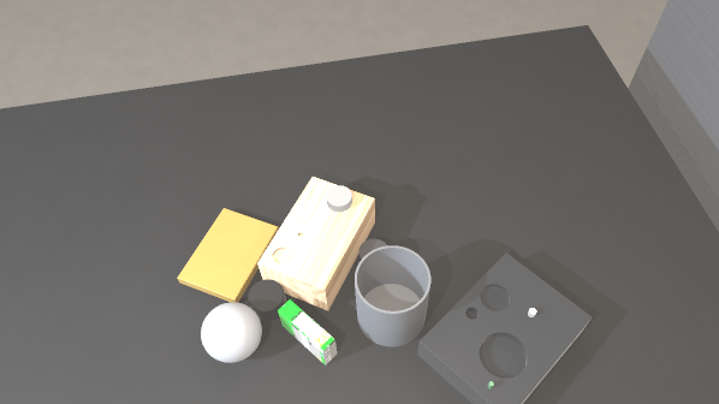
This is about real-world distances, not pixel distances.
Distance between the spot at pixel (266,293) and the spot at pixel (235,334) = 65 millimetres
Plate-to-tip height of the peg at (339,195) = 11 millimetres
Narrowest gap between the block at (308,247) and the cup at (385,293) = 26 millimetres
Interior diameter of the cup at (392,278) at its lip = 66 millimetres
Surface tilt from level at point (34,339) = 0°
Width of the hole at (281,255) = 19 millimetres
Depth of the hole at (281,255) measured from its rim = 4 millimetres
